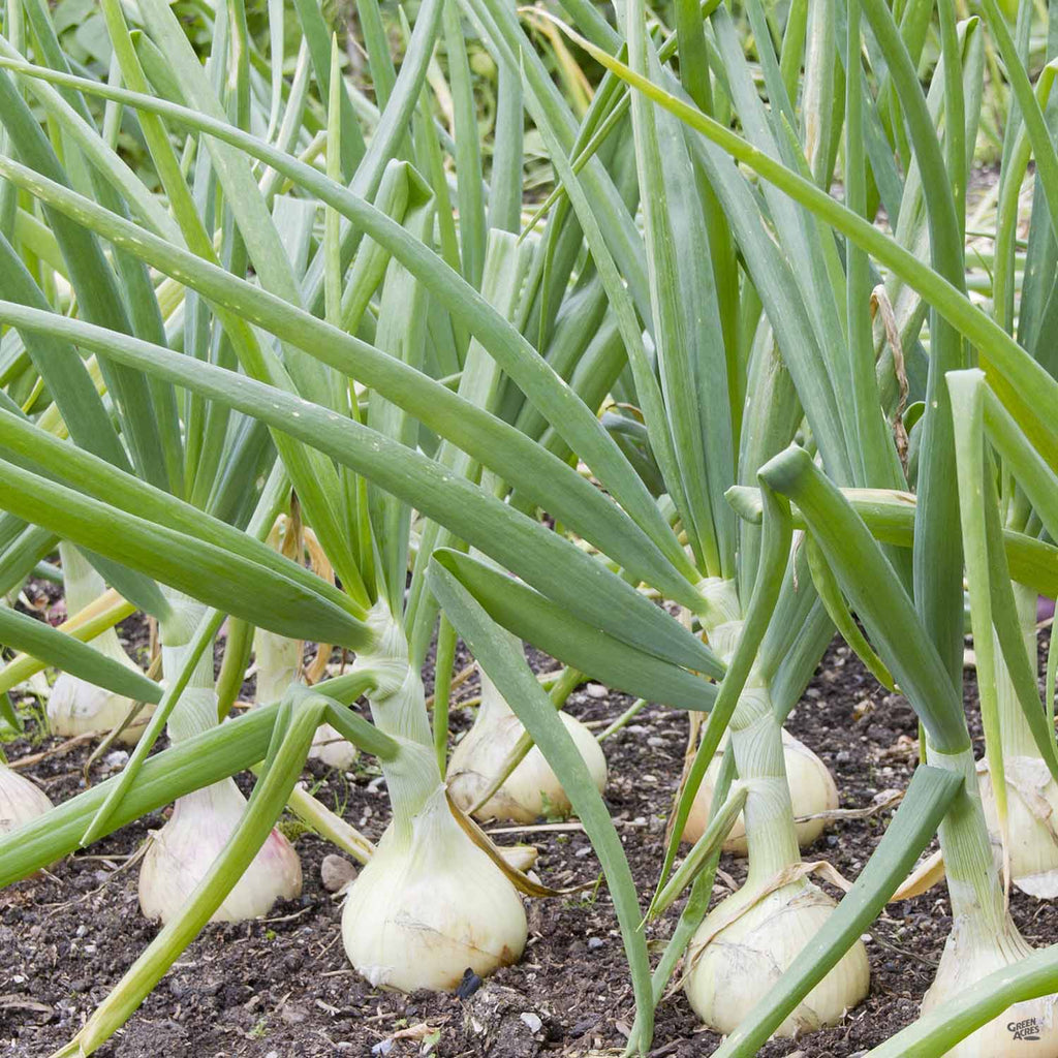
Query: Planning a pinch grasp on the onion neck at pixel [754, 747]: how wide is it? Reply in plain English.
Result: The true width of the onion neck at pixel [754, 747] is 2.2 centimeters.
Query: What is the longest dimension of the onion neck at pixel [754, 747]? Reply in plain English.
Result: Measured end to end, the onion neck at pixel [754, 747] is approximately 13.2 centimeters.
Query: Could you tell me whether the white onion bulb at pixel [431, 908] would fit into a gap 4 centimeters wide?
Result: No.
